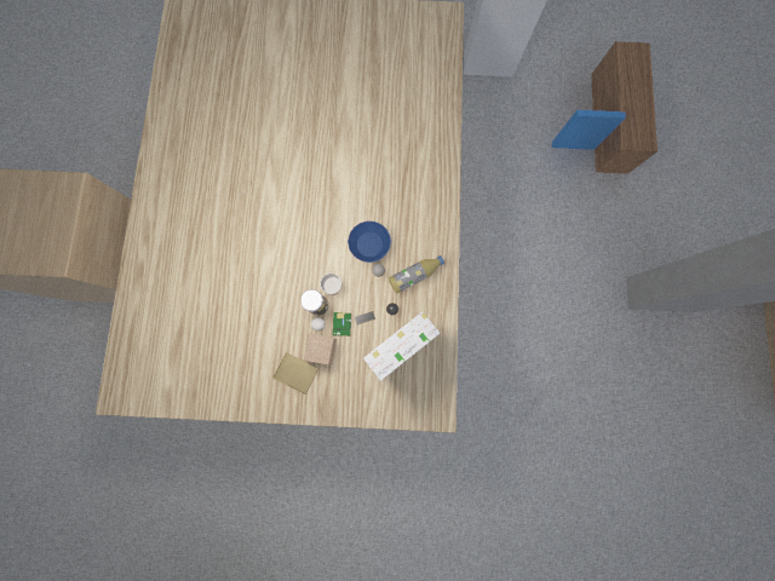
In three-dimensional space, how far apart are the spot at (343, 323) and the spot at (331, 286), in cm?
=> 13cm
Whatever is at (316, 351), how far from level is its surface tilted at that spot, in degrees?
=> 0°
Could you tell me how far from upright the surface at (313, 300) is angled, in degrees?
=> 89°
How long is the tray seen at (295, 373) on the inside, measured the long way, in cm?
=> 11cm
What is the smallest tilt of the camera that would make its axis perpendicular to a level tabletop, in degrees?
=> 10°
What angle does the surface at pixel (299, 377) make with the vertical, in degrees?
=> 90°
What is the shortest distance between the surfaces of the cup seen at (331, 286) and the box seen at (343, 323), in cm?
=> 6cm
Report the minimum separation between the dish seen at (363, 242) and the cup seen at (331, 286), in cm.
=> 8cm
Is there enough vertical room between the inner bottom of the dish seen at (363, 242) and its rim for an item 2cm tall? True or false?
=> true
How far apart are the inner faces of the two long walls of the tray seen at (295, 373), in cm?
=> 8cm
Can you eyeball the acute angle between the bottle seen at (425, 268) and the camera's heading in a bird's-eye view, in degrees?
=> 61°
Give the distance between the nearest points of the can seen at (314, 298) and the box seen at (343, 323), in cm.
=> 2cm
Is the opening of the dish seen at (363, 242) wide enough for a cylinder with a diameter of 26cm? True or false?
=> false
